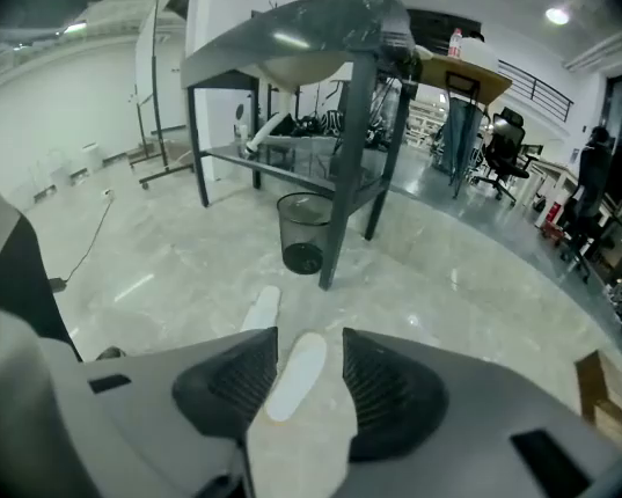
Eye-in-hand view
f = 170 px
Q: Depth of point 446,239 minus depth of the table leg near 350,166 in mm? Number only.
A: 327
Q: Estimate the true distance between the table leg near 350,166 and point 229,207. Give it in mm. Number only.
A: 891
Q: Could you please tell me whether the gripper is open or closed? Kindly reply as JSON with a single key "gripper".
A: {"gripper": "open"}
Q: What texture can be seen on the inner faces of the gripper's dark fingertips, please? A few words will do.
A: Fine ridges or grooves
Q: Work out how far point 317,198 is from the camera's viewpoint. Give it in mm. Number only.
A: 682
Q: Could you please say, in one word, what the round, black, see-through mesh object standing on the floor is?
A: Bin
